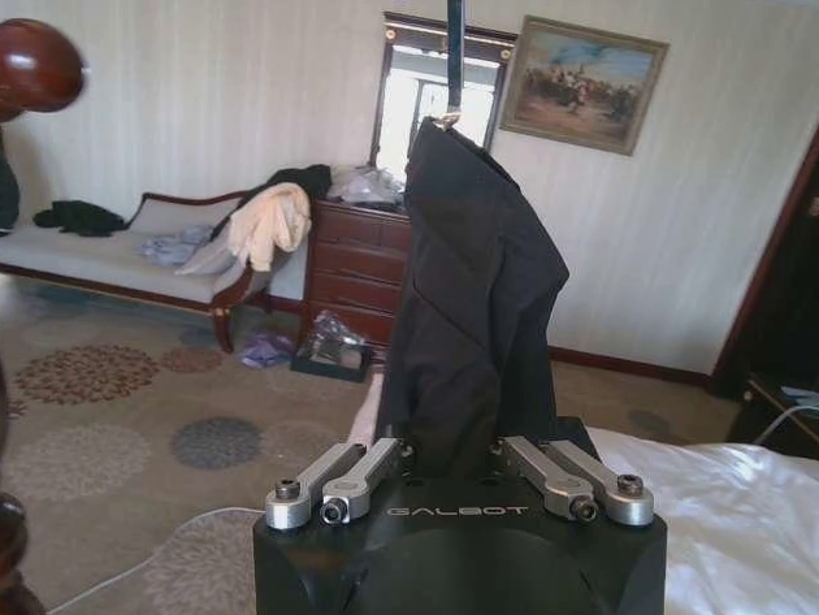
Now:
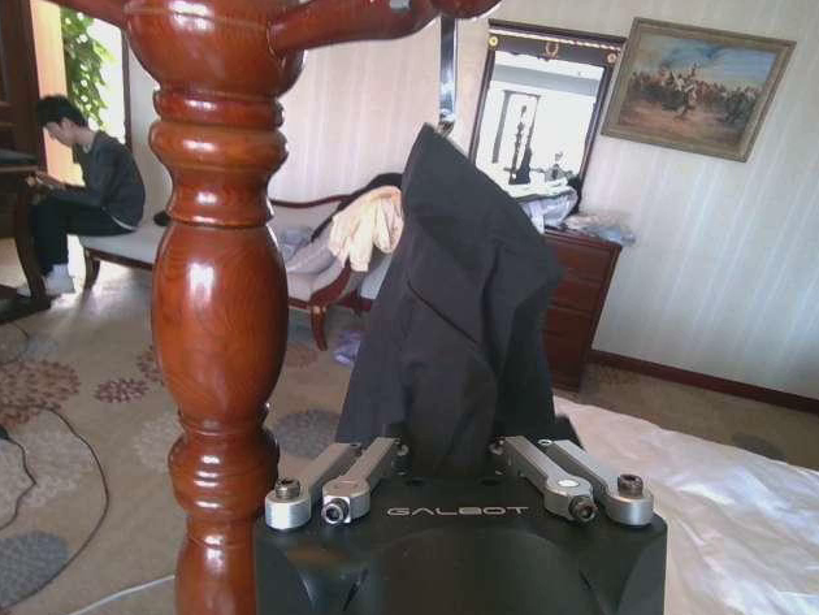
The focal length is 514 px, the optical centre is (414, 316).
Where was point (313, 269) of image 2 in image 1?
[214, 270]
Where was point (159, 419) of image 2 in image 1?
[39, 441]
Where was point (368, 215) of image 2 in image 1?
[267, 212]
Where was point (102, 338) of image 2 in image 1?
out of view
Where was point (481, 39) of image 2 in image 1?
[378, 32]
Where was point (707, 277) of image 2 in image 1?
[603, 264]
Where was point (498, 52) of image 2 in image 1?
[395, 45]
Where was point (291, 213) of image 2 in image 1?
[191, 211]
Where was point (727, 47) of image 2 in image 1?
[610, 47]
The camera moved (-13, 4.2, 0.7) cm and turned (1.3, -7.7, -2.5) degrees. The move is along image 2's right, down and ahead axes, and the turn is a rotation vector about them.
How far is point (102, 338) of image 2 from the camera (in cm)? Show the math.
Match in image 1: out of view, so can't triangulate
Depth: about 266.8 cm
